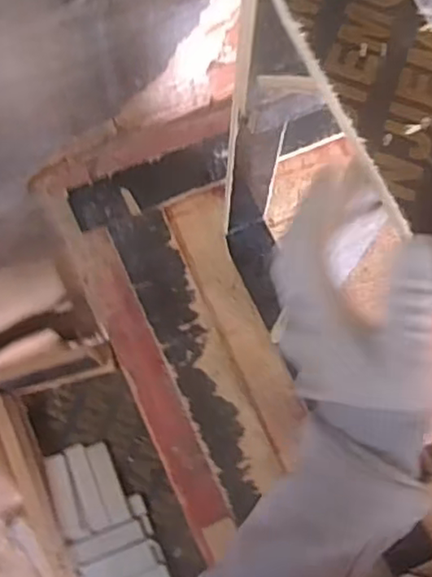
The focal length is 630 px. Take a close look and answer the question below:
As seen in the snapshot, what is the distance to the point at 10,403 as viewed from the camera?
873 millimetres

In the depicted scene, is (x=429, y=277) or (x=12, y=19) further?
(x=12, y=19)

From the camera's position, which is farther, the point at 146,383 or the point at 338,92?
the point at 146,383

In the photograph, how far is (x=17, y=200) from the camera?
3.191ft

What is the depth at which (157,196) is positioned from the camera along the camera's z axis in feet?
3.097

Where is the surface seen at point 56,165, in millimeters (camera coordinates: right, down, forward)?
(-238, -181, 965)

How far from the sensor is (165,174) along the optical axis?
0.955m

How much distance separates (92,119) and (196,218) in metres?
0.200

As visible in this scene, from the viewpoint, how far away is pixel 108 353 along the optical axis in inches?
34.81

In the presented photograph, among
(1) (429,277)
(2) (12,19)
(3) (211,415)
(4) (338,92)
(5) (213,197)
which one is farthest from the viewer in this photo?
(5) (213,197)

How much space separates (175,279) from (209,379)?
0.153 meters

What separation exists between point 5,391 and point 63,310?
58.9 centimetres

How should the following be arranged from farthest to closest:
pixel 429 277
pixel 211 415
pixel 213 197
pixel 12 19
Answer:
pixel 213 197
pixel 211 415
pixel 12 19
pixel 429 277

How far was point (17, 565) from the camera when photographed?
1.359 meters

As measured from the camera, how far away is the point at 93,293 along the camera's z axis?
2.986 feet

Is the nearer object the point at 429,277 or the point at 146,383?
the point at 429,277

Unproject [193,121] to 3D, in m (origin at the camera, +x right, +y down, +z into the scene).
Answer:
(-0.035, -0.264, 1.021)

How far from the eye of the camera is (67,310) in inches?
56.98

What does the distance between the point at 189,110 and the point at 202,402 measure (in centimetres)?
45.8

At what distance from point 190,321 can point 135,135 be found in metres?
0.309

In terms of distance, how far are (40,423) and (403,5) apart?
71.4 centimetres

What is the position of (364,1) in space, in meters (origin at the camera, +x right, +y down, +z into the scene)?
(0.095, -0.183, 0.415)

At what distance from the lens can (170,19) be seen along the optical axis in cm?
78.3
